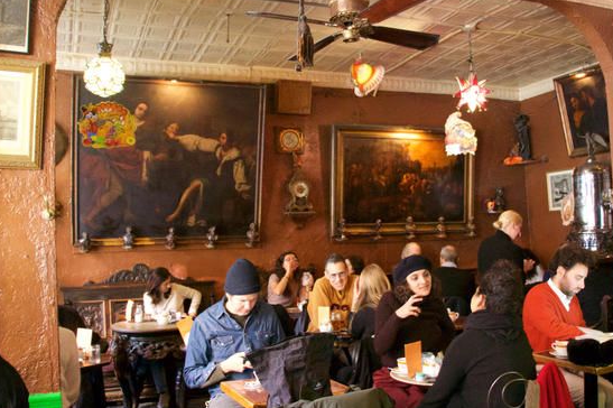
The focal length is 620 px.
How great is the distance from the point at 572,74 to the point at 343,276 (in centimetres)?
502

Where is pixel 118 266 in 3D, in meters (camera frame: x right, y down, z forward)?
(-2.57, 0.85, 8.58)

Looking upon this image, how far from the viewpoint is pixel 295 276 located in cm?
896

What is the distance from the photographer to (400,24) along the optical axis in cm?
751

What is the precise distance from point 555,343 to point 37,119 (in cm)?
393

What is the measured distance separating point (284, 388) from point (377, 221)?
268 inches

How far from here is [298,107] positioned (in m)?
9.36

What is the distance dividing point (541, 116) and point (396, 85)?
2608 mm

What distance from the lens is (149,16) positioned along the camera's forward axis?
713cm

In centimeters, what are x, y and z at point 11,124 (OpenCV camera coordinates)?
(-177, -48, 378)

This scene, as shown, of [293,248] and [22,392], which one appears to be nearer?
[22,392]

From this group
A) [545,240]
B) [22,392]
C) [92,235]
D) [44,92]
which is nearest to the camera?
[22,392]

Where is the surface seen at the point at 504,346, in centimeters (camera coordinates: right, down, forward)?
(112, 81, 346)

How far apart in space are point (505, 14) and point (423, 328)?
13.8 feet

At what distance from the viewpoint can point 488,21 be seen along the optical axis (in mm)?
7388

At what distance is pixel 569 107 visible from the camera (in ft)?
30.2

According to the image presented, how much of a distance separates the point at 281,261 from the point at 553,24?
4900mm

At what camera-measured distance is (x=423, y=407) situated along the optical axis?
12.1ft

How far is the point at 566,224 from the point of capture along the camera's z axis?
922 cm

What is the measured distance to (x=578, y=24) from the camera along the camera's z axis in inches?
239

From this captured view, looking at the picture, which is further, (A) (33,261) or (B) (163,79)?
(B) (163,79)

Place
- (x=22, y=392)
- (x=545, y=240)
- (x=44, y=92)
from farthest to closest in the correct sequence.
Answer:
(x=545, y=240), (x=44, y=92), (x=22, y=392)

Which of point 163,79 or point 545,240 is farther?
point 545,240
